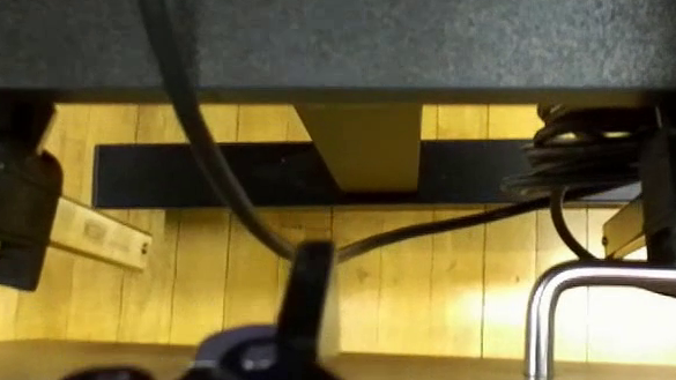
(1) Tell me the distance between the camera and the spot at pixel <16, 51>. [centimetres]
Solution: 18.4 centimeters
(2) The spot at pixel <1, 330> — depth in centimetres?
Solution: 95.5 centimeters
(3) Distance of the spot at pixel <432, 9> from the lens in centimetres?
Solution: 17.7 centimeters
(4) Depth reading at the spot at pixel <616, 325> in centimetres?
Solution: 93.4 centimeters
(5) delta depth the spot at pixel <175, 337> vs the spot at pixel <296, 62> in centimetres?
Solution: 76.4 centimeters
